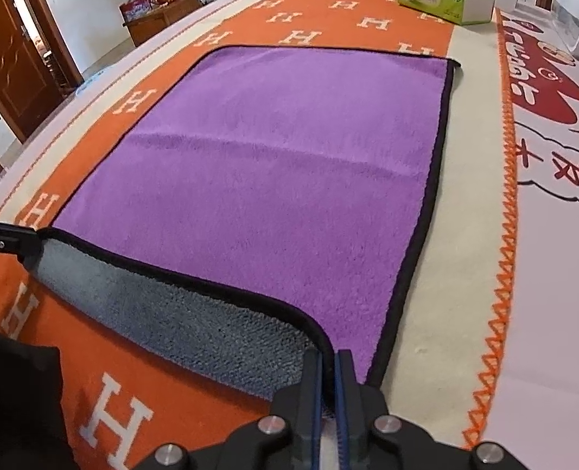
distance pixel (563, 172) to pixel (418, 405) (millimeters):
220
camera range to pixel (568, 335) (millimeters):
131
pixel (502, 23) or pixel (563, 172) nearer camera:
pixel (563, 172)
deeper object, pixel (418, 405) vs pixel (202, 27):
pixel (202, 27)
